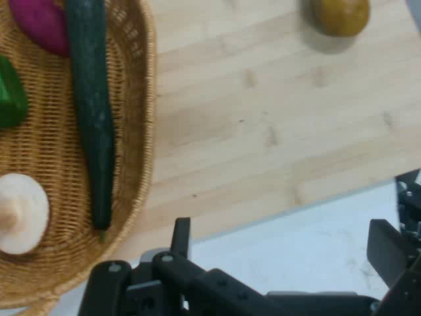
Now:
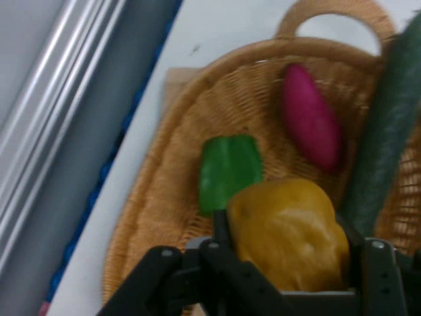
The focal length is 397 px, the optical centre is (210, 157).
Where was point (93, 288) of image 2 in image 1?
out of view
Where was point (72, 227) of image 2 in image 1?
out of view
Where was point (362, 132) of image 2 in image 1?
[64, 10]
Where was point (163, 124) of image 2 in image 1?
out of view
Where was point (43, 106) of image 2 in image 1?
out of view
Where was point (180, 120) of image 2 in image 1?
out of view
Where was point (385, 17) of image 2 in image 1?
out of view
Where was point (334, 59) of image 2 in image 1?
out of view
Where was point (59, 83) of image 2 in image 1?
out of view
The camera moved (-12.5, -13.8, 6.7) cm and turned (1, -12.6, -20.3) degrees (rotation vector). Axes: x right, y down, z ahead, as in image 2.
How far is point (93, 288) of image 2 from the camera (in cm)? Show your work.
Match in image 1: out of view, so can't triangulate
Depth by eye ~ 44.6 cm
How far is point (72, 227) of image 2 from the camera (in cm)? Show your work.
Match in image 1: out of view, so can't triangulate
Depth by eye ~ 73.8 cm
